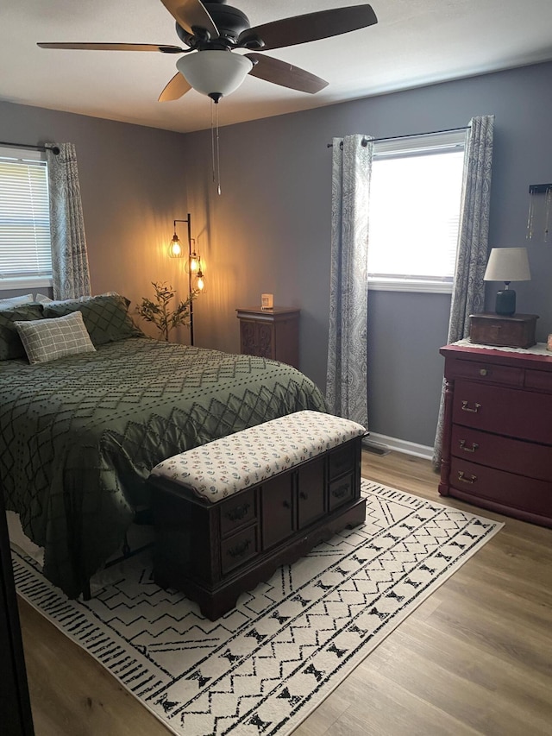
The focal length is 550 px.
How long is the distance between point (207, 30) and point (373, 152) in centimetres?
216

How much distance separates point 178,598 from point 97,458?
0.71 metres

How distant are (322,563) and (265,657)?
66 cm

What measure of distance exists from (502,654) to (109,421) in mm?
1746

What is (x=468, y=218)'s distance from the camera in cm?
332

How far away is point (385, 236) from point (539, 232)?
107 centimetres

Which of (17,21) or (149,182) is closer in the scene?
(17,21)

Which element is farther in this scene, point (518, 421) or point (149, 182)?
point (149, 182)

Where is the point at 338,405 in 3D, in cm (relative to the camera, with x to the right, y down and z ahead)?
(47, 28, 417)

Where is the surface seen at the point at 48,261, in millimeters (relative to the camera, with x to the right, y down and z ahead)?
(-1783, -839, 4332)

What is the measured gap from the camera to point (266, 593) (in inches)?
94.0

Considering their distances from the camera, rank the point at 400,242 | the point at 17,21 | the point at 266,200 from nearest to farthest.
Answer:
the point at 17,21, the point at 400,242, the point at 266,200

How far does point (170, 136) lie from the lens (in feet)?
16.4

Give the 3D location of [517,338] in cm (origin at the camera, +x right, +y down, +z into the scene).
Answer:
(133, -16, 306)

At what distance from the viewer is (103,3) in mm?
2326

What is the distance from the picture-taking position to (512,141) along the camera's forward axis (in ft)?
10.5

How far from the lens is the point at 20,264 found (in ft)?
13.7

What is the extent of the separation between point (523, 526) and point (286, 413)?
54.1 inches

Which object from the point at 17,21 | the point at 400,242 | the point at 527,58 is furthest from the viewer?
the point at 400,242

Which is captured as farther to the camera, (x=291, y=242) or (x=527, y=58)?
(x=291, y=242)

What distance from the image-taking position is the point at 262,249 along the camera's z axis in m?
4.68

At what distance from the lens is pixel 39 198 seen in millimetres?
4227

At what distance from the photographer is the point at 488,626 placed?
216 cm
